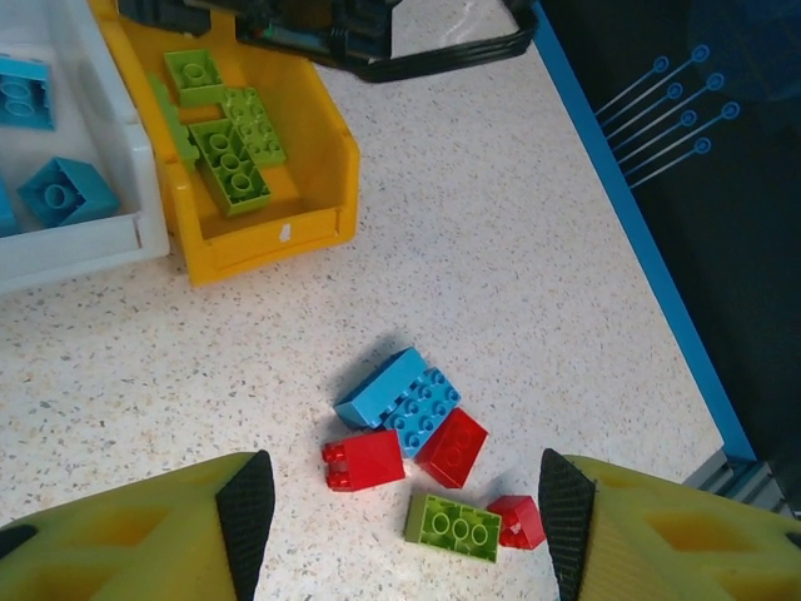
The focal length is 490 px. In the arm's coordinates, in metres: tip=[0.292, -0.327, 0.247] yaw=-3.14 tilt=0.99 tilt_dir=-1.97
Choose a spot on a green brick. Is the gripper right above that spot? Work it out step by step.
Green brick: pixel (453, 523)
Where the gripper would land: (203, 496)
Error right in the picture: about 0.159 m
Error up in the picture: about -0.014 m
Picture right, in the arm's axes = (cos(yaw), sin(yaw)) = (cos(-3.14), sin(-3.14)) = (-1.000, -0.002)
Picture up, in the arm's axes = (-sin(yaw), cos(yaw)) = (0.002, -1.000)
Move = error right * picture right + error up * picture up = 0.159 * (-1.000, -0.002) + (-0.014) * (0.002, -1.000) = (-0.159, 0.014) m
New position = tip + move = (0.292, -0.327) + (-0.159, 0.014) = (0.133, -0.313) m
Length of the move = sqrt((-0.159)^2 + 0.014^2) = 0.160 m
Lined up (within 0.02 m)? 0.160 >= 0.02, so no
